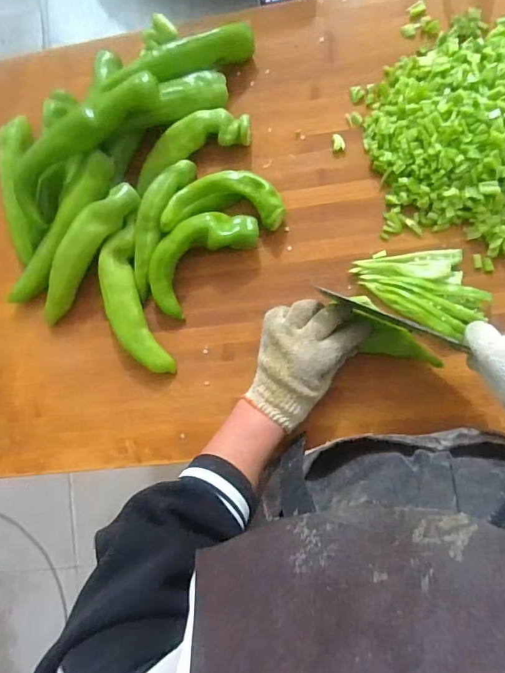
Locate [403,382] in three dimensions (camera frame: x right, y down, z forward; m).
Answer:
(0.168, 0.051, 0.515)

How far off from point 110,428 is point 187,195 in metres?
0.292

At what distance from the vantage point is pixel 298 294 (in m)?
0.542

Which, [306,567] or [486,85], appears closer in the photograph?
[306,567]

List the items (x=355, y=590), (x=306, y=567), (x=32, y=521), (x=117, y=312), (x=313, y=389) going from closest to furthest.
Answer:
1. (x=355, y=590)
2. (x=306, y=567)
3. (x=313, y=389)
4. (x=117, y=312)
5. (x=32, y=521)

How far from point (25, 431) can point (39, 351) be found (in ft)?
0.335

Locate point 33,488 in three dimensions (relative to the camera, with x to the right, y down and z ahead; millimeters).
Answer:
(-667, 464, 1434)

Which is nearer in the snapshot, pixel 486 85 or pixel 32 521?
pixel 486 85

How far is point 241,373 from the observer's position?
55.0cm

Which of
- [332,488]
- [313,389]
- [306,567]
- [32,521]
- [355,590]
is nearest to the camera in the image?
[355,590]

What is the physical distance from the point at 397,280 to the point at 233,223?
0.193 m

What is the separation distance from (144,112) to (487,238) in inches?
16.05

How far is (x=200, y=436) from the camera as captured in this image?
1.826 ft

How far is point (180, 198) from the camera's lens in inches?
21.17

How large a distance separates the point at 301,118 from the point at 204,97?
0.386 feet

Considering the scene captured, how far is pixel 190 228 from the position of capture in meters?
0.529

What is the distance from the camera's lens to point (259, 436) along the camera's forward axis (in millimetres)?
464

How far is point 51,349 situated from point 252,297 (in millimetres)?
267

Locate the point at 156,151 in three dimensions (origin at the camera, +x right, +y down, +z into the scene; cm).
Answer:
(-11.4, -22.1, 56.1)

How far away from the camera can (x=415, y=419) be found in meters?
0.517

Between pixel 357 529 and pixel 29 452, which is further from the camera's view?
pixel 29 452

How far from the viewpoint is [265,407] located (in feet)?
1.585

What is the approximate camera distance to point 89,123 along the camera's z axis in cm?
50.8
